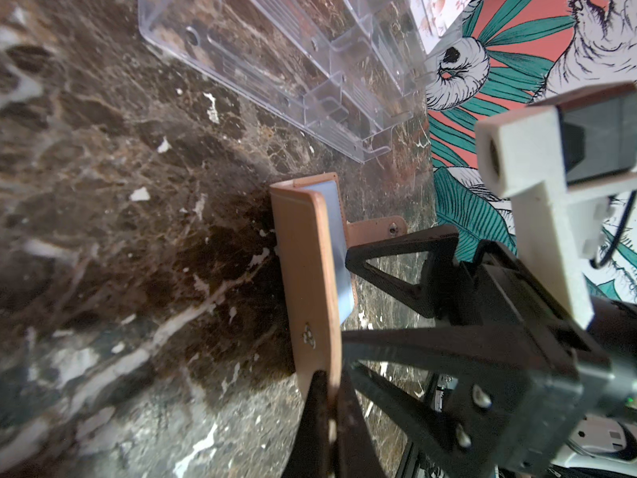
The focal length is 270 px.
What's the distance to the spot at (228, 135) from the camera position? Reply in plain English.
=> 13.1 cm or so.
I need to know which of the spot at (223, 69) and the spot at (70, 428) is farther from the camera. Reply in plain English.
=> The spot at (223, 69) lies farther out.
Say which is nearer to the lens: the spot at (584, 439) or the spot at (135, 32). Reply in plain English.
=> It looks like the spot at (135, 32) is nearer.
Find which of the spot at (206, 298) and the spot at (419, 91) lies farther from the camera. Reply in plain English.
=> The spot at (419, 91).
